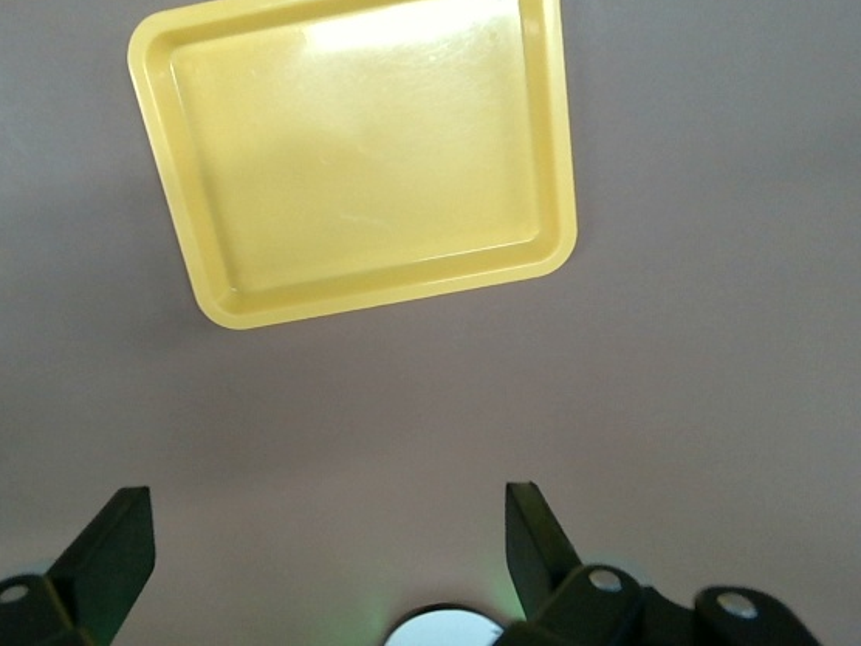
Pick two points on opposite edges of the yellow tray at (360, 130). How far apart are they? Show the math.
True size ≈ 33.3 cm
Opposite edges: (161, 179), (565, 101)
Apparent size = √((565 - 161)² + (179 - 101)²) = 411 px
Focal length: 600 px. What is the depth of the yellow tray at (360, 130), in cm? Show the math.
Distance = focal length × true size / apparent size = 600 × 33.3 / 411 = 48.6 cm
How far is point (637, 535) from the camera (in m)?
0.643
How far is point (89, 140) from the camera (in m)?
0.504
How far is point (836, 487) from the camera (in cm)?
62.6
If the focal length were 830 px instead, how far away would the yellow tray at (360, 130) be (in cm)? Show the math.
Distance = focal length × true size / apparent size = 830 × 33.3 / 411 = 67.2 cm
